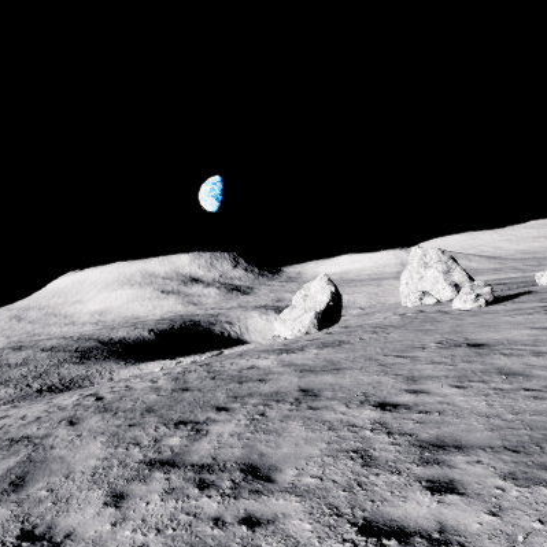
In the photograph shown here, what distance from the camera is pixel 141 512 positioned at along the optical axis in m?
5.54

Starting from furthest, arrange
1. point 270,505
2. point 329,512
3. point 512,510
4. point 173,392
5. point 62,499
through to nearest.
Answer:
point 173,392, point 62,499, point 270,505, point 329,512, point 512,510

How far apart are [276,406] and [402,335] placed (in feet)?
29.9

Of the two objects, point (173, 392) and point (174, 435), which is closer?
point (174, 435)

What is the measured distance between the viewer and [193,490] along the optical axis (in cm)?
593

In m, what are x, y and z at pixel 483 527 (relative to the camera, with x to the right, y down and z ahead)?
(1.84, 2.25, 4.18)

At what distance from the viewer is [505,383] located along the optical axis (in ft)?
28.3

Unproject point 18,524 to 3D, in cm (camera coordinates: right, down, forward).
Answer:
(-333, 326, 569)

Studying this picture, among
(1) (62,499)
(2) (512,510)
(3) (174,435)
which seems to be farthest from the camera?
(3) (174,435)

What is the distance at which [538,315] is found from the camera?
53.9ft

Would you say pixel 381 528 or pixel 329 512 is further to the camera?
pixel 329 512

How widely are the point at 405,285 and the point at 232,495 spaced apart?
39.9 m

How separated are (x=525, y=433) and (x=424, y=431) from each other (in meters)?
1.28

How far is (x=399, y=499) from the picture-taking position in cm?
486

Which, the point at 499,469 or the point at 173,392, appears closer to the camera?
the point at 499,469

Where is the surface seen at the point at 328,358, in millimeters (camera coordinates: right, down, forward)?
(1767, 2850, 15042)

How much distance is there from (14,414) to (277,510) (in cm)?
1377

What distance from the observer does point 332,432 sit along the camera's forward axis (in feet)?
23.9

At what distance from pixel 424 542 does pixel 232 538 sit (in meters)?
1.85

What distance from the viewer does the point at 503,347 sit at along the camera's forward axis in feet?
39.6

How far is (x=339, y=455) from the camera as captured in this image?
627 cm

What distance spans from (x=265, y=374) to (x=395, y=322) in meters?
11.3

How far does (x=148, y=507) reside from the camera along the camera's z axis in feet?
18.4
